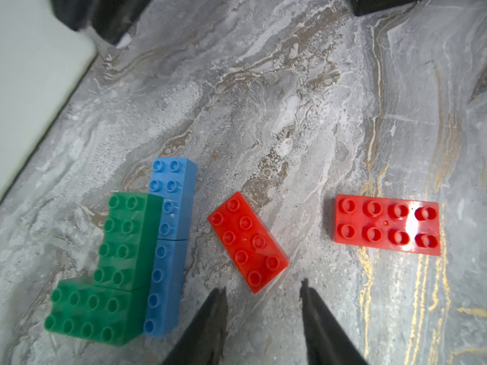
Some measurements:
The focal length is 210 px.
- How much more must the gripper move forward for its fingers to be level with the green brick seen at (x=126, y=252)? Reply in plain English.
- Ignoring sideways offset, the green brick seen at (x=126, y=252) is ahead of the fingertips along the gripper's axis by 49 millimetres.
- Work out where to send the fingers, relative to themselves, to reach the blue brick seen at (x=174, y=171). Reply in plain English.
- Measured from the fingertips in the gripper frame, the blue brick seen at (x=174, y=171) lies 74 millimetres to the left, 15 millimetres up and 98 millimetres forward.
- Please estimate how far the scattered lego seen at (x=391, y=224) lies ahead of the gripper tips along its pointing axis. Reply in plain English.
- The gripper's remaining advance to be level with the scattered lego seen at (x=391, y=224) is 52 millimetres.
- Need the left-right offset of the scattered lego seen at (x=391, y=224) wrt the fingertips. Reply in plain English.
- Measured left/right from the fingertips, the scattered lego seen at (x=391, y=224) sits 84 millimetres to the right.
